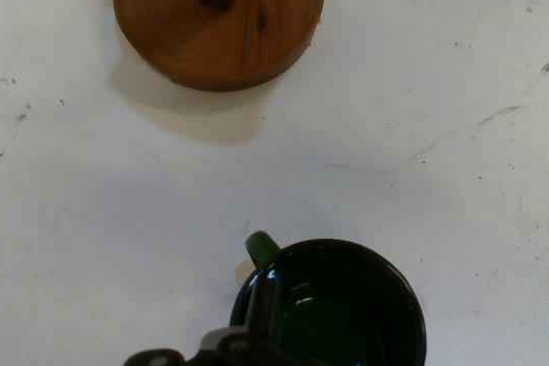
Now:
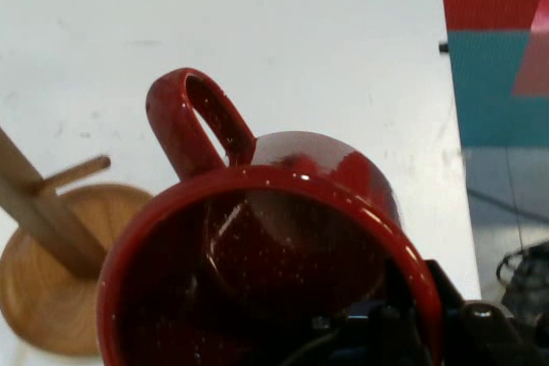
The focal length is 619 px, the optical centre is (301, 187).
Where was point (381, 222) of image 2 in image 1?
moved
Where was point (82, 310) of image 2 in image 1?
[199, 35]
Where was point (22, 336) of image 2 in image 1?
[131, 43]
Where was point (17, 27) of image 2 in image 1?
out of view
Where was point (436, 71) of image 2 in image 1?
out of view
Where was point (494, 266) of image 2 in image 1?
out of view
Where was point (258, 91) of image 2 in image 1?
out of view
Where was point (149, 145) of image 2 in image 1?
out of view
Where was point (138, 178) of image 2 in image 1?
out of view
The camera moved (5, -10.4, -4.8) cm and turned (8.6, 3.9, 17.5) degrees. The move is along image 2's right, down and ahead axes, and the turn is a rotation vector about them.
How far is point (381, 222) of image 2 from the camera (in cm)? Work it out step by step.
In image 1: it moved, so can't triangulate
Estimated depth ≈ 14.6 cm
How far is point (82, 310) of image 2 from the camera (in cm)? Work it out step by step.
In image 1: (199, 35)
Lens distortion: small
Corrected for the turn = (199, 35) rotated by (-8.6, -3.9, -17.5) degrees = (131, 171)
Disparity in y = 171 - 310 = -139 px
Pixels from centre = 171 - 187 = -16 px
Depth = (focal length * move down - pixels from centre * move ahead) / disparity = (619 * (-10.4) - (-16) * (-4.8)) / (-139) = (-6437.6 - 76.8) / (-139) = -6514.4 / (-139) = 46.9 cm
